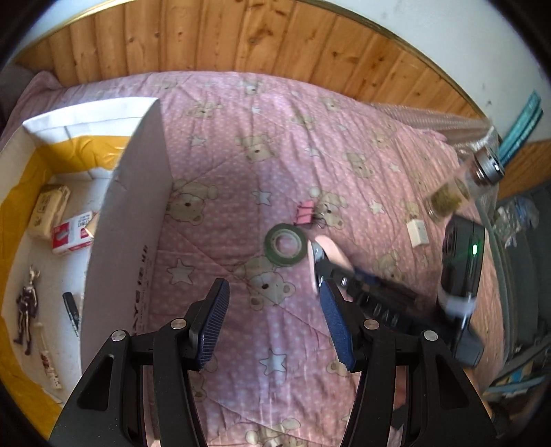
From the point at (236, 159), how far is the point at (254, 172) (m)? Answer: 0.032 metres
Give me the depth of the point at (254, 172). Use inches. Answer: 10.6 inches
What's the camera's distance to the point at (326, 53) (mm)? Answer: 347 millimetres
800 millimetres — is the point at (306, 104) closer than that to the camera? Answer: yes
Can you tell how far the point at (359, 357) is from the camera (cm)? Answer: 6.2 centimetres
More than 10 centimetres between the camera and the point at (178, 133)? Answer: yes
